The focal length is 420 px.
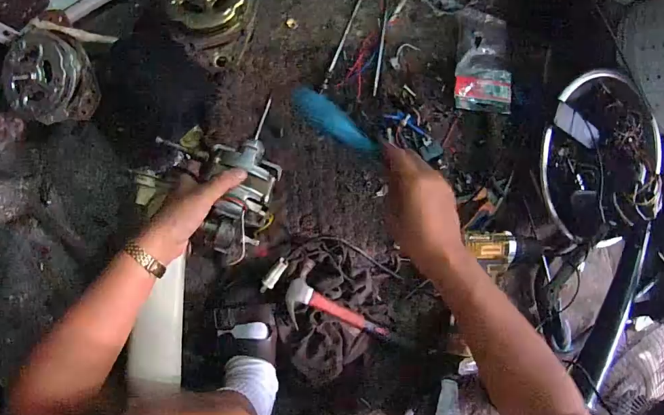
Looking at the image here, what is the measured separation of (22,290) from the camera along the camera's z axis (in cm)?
55.7

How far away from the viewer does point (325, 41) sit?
1.942 ft

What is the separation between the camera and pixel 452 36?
24.26 inches

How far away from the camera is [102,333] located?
1.105ft

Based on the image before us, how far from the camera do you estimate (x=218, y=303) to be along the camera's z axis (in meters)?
0.588

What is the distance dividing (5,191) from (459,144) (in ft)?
2.146

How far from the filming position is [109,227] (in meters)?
0.584

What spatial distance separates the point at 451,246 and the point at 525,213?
13.85 inches

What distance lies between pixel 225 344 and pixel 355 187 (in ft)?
0.984

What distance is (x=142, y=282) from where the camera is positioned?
1.238ft

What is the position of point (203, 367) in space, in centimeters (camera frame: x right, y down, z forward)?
(-18.3, 23.9, 56.6)

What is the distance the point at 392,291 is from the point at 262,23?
45.8cm

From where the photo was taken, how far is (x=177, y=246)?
40.7 centimetres

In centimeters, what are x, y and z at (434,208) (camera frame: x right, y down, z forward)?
(10.1, 0.2, 40.5)

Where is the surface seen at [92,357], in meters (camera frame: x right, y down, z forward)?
(-0.218, 0.146, 0.328)

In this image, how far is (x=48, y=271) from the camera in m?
0.569
